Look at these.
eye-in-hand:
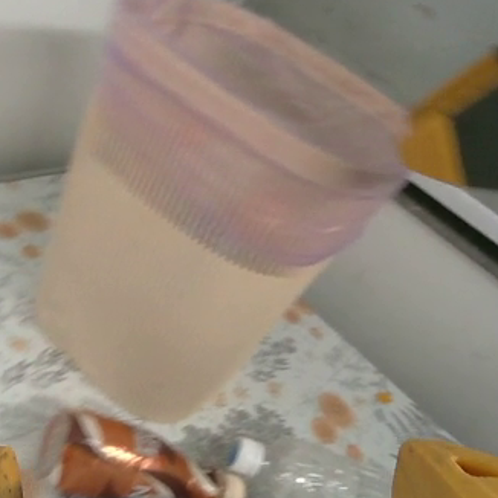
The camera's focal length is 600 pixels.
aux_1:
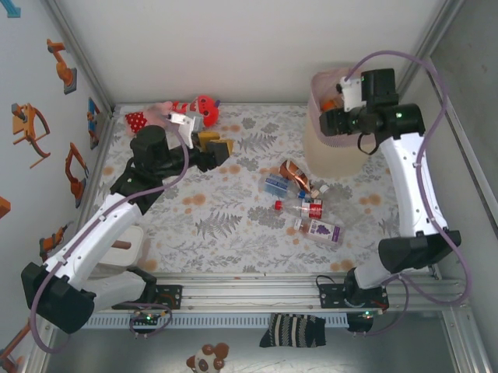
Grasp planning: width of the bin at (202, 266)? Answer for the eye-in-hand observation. 214mm or so.
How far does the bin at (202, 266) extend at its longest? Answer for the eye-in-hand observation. Roughly 365mm.
